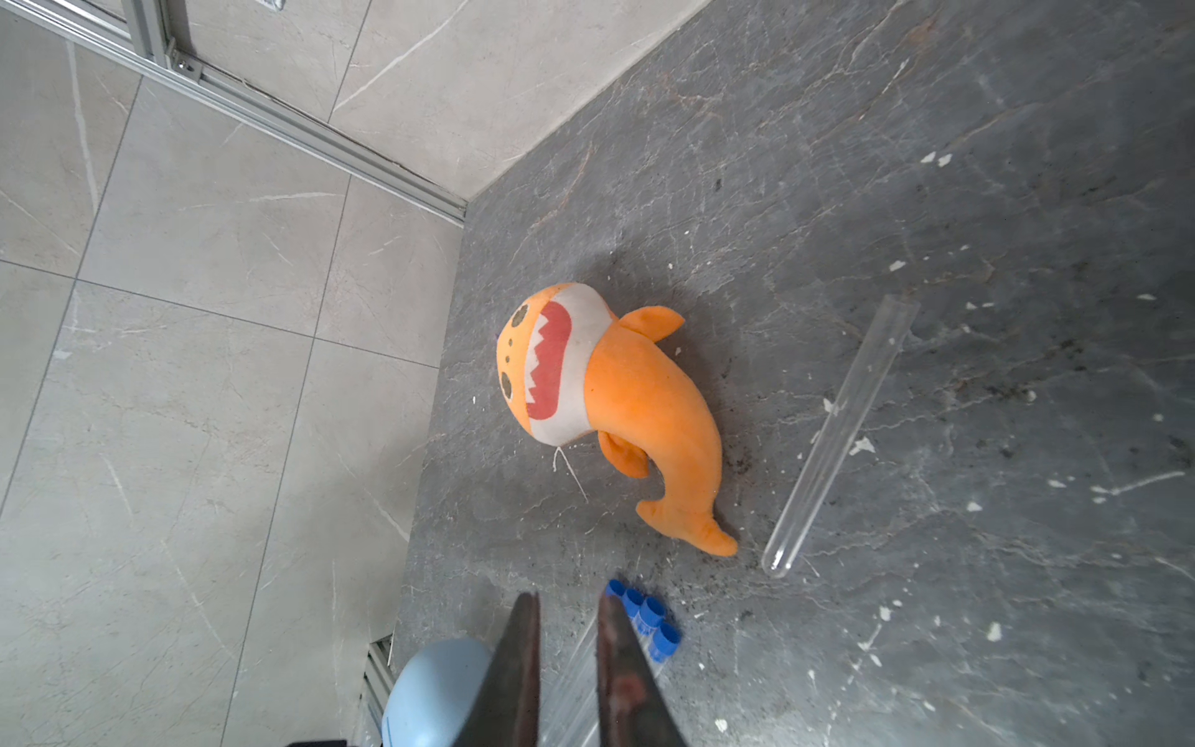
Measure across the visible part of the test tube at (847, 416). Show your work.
Actual size ≈ 15.1 cm
Edges: (771, 576), (902, 301)
Size in the image = sqrt((902 - 771)^2 + (576 - 301)^2) = 305 px
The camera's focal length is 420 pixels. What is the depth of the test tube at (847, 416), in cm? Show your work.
Distance = focal length * actual size / size in the image = 420 * 15.1 / 305 = 20.8 cm
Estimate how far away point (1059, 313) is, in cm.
17.0
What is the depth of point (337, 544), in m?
0.638
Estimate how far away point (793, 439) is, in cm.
24.1
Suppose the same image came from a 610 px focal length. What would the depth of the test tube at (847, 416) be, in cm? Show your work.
Distance = focal length * actual size / size in the image = 610 * 15.1 / 305 = 30.2 cm
